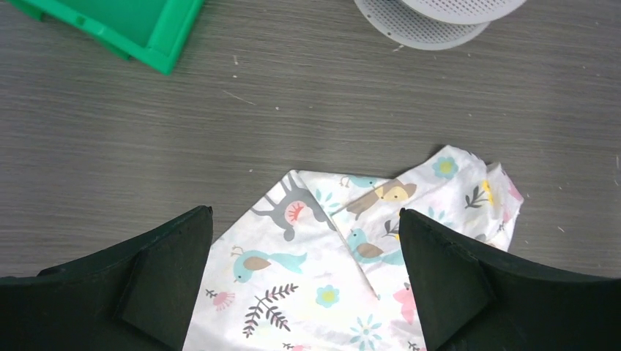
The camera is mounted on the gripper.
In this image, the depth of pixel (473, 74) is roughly 15 inches.
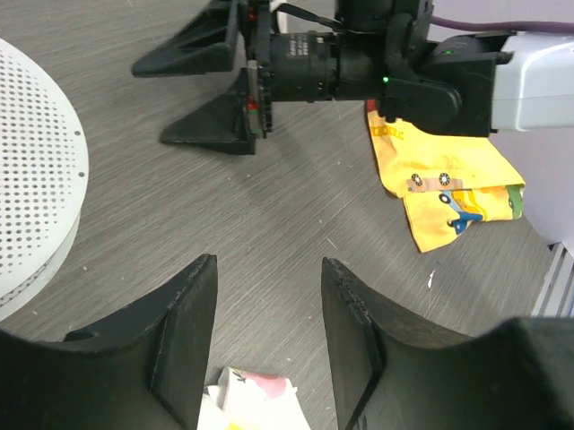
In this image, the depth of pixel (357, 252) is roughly 17 inches.
